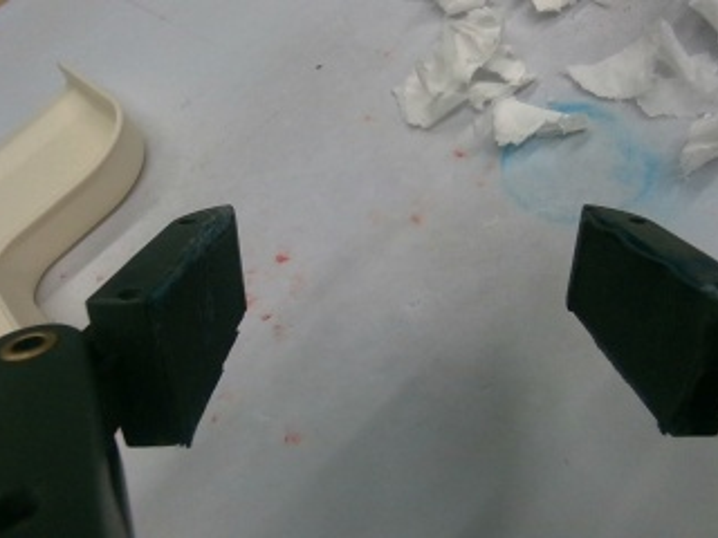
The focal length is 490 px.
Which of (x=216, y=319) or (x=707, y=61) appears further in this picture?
(x=707, y=61)

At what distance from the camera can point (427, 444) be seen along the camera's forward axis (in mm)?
119

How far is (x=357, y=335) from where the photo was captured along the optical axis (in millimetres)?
139

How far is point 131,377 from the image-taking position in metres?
0.077

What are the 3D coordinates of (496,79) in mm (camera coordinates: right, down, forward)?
(51, -70, 176)

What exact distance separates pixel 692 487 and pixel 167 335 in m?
0.109

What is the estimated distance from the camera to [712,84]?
0.490 ft

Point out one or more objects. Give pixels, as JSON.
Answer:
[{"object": "pale blue ring stain", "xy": [580, 169]}]

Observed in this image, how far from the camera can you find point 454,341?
0.130 m

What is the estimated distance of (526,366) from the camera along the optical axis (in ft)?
0.400

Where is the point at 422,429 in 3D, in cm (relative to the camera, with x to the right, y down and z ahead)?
(1.6, 4.0, 12.1)

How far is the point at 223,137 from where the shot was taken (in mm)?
203

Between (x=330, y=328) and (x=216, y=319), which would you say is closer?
(x=216, y=319)

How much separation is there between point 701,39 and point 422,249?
0.404 feet

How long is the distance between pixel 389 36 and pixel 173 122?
10.1 cm

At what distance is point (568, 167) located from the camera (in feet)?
0.489

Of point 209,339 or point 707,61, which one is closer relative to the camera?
point 209,339

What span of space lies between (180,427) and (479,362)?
0.248 feet
